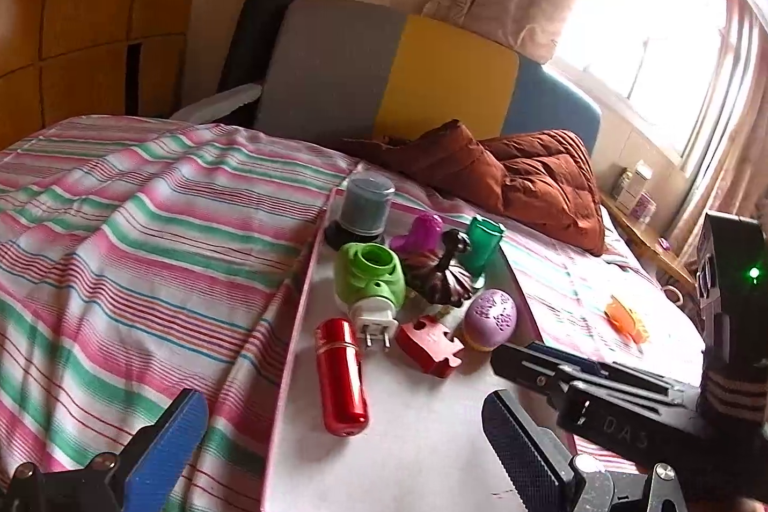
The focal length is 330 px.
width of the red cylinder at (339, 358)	2.4 cm
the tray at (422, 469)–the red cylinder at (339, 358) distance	8.3 cm
